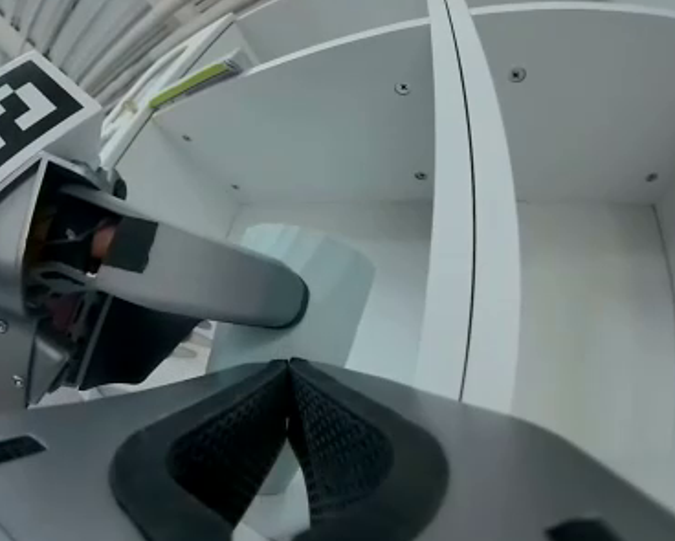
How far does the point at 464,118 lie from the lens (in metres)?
0.11

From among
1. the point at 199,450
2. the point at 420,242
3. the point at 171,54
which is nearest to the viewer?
the point at 199,450

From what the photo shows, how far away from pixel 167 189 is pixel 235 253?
0.36 meters

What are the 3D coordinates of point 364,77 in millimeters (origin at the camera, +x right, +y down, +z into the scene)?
(29, -170, 212)

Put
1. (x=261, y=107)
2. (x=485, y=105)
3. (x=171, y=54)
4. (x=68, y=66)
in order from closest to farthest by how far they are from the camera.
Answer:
(x=485, y=105) → (x=261, y=107) → (x=171, y=54) → (x=68, y=66)

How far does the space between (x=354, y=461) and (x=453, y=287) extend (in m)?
0.06

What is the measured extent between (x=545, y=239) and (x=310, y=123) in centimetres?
31.1

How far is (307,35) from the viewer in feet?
1.38

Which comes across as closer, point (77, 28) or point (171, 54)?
point (171, 54)

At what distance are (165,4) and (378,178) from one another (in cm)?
140.6

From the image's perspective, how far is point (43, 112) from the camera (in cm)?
6.0

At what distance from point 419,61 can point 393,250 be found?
0.752 ft

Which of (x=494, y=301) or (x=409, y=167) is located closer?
(x=494, y=301)

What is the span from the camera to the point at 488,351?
81 mm

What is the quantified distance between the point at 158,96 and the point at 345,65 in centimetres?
27.5

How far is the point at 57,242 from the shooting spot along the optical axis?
71 millimetres

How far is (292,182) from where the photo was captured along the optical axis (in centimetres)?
39.9

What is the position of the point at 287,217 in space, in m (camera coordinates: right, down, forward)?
(-0.083, -0.088, 0.450)

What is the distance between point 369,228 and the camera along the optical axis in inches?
15.35

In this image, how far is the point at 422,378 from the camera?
0.280 ft

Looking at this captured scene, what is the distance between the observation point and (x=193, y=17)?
87.0 centimetres

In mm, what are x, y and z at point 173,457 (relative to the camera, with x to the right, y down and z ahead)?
(-34, 43, 51)
